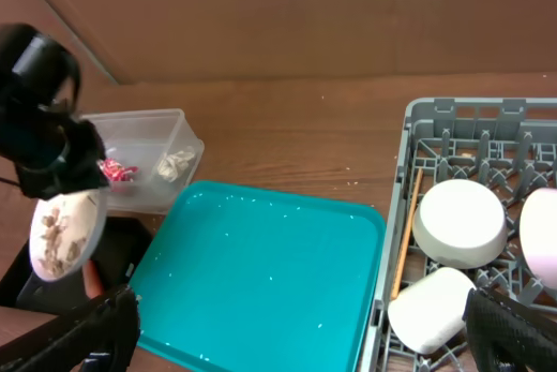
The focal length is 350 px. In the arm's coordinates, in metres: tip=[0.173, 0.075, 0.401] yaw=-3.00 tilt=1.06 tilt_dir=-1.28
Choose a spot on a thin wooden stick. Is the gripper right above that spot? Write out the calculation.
Thin wooden stick: pixel (407, 232)
Where the gripper would land: below the image
Gap right in the image ≈ 0.052 m
Gap up in the image ≈ 0.188 m
Image right, in the arm's axes = (cos(yaw), sin(yaw)) = (cos(-3.00), sin(-3.00)) = (-0.990, -0.141)
Image up, in the arm's axes = (-sin(yaw), cos(yaw)) = (0.141, -0.990)
Move = gap right * image right + gap up * image up = 0.052 * (-0.990, -0.141) + 0.188 * (0.141, -0.990) = (-0.025, -0.193) m
New position = tip + move = (0.173, 0.075) + (-0.025, -0.193) = (0.148, -0.118) m
Length of the move = sqrt((-0.025)^2 + (-0.193)^2) = 0.195 m
Lined up (within 0.02 m)? 0.195 >= 0.02, so no
